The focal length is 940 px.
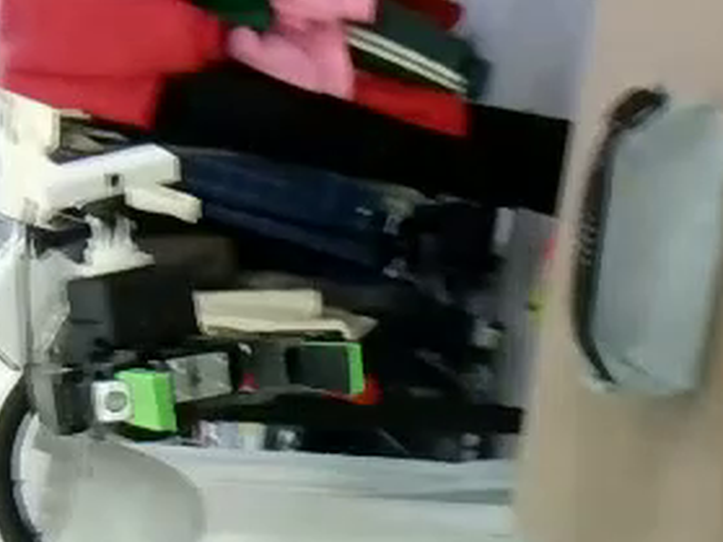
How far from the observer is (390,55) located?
1.74 metres

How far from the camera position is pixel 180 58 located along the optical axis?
64.16 inches

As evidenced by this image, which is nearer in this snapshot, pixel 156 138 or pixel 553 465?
pixel 553 465

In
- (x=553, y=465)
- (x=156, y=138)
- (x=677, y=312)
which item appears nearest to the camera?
(x=677, y=312)

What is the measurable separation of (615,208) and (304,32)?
1157mm

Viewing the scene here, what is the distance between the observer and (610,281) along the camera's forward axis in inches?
25.31

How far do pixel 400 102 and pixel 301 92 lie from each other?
18.6 centimetres

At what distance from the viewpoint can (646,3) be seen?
75.5cm

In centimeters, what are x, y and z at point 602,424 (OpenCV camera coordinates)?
(20.0, 12.4, 75.3)

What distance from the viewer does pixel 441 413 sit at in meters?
2.36

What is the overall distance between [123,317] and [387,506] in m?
1.49

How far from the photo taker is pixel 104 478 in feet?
1.81

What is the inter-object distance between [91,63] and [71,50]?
50mm

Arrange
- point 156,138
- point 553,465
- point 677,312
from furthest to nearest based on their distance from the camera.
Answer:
point 156,138, point 553,465, point 677,312

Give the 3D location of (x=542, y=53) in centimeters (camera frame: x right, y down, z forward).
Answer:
(55.8, -69.6, 288.2)

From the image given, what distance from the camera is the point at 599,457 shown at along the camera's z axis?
75.3 cm

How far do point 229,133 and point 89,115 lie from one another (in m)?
0.27

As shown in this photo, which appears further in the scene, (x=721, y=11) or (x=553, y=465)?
(x=553, y=465)

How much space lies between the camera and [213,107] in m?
1.71

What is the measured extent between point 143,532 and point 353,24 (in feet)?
4.28

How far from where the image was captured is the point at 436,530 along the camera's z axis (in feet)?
6.00

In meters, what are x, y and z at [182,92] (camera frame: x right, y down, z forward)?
(-0.326, -0.332, 1.688)
